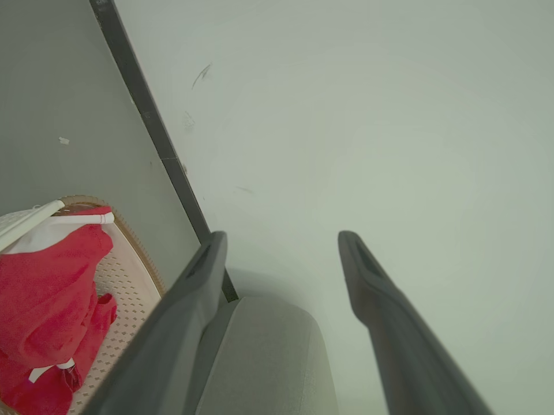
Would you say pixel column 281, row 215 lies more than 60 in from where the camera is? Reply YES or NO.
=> NO.
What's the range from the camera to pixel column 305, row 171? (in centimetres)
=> 59.8 cm.
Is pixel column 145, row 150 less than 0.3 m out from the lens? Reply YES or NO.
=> NO.
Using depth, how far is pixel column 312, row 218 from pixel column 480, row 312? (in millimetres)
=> 481 mm.
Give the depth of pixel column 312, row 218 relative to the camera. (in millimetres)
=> 672 mm.
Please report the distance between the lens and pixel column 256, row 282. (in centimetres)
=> 85.0 cm.
